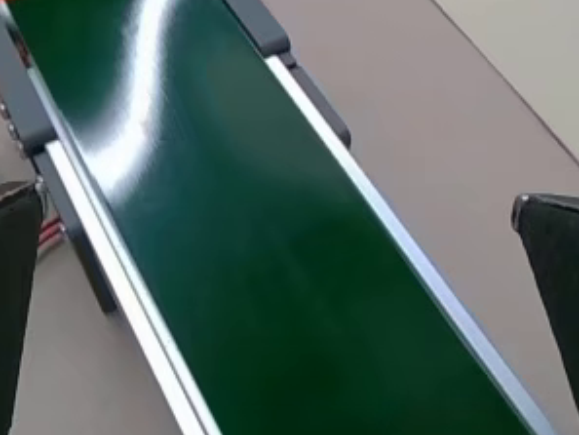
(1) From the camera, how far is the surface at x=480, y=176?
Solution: Roughly 0.338 m from the viewpoint.
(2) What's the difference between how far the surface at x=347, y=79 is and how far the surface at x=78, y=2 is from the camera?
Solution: Close to 0.069 m.
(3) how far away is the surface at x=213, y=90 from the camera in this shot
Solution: Looks like 0.275 m.
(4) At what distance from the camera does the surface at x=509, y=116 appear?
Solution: Close to 0.357 m.
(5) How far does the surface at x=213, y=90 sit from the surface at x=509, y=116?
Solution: About 0.151 m.
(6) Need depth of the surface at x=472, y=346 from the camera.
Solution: Estimated at 0.221 m.
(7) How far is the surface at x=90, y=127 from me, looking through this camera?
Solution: Approximately 0.261 m.
